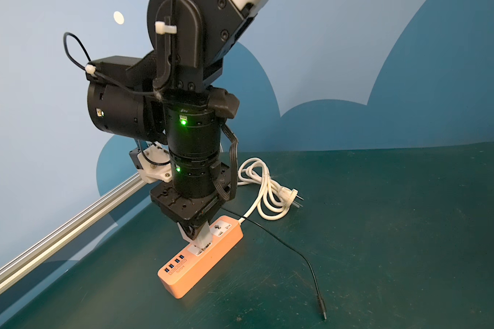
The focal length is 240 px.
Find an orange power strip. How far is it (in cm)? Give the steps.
Position in the image: (185, 269)
Endpoints: (165, 287), (238, 221)
Size in pixels = sqrt((238 - 165)^2 + (287 - 221)^2) = 98 px
Actual size: about 14.8 cm
Depth = focal length * actual size / size in pixels = 240 * 14.8 / 98 = 36.2 cm
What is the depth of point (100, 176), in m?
0.586
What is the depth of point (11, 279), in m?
0.446
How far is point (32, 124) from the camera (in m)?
0.482
